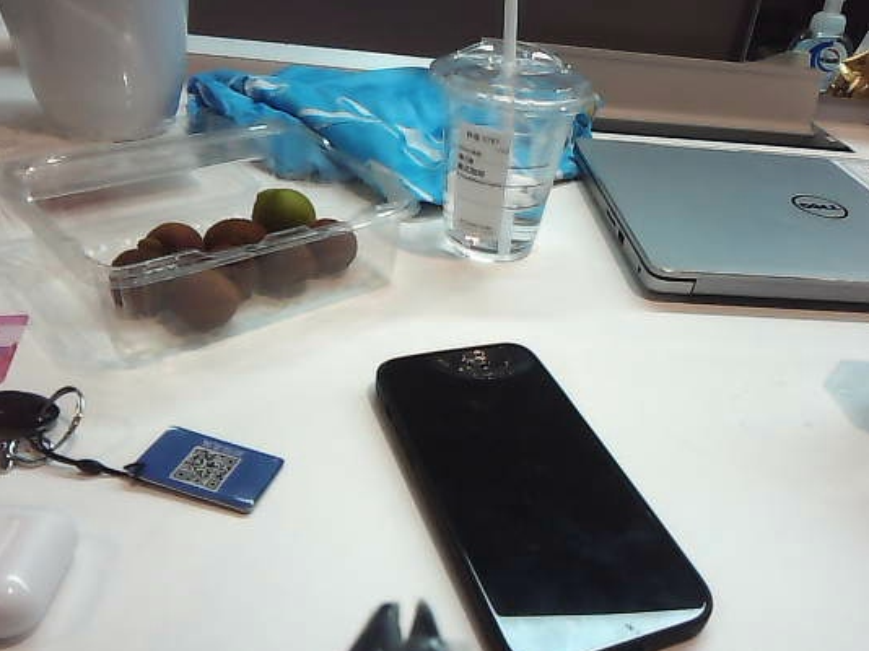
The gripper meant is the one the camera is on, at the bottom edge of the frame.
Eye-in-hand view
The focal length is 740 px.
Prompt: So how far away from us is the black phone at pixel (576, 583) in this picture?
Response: Roughly 256 mm.

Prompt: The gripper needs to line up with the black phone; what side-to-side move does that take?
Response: 43 mm to the right.

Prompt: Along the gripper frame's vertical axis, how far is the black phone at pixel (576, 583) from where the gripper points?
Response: 120 mm down.

